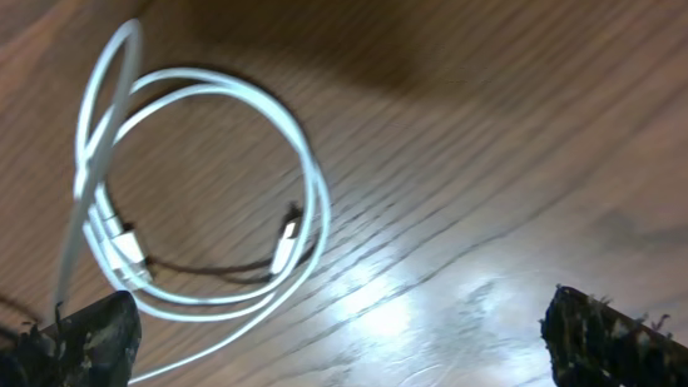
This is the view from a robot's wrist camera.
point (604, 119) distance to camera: 0.151 meters
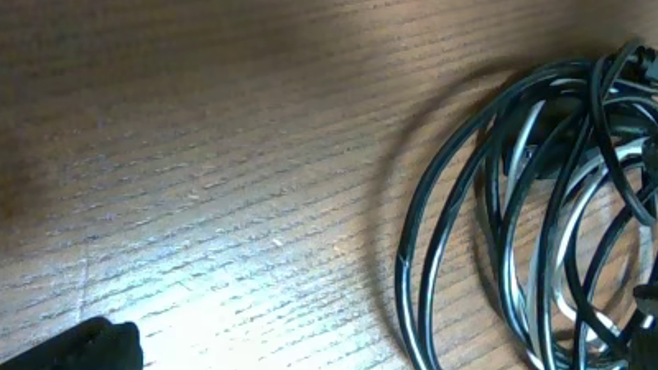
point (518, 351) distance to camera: 0.200 meters
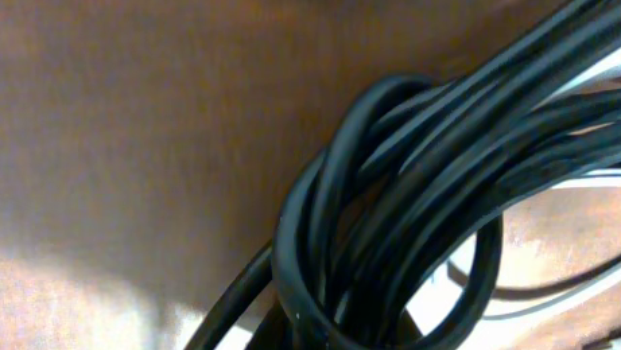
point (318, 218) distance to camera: 0.084 meters
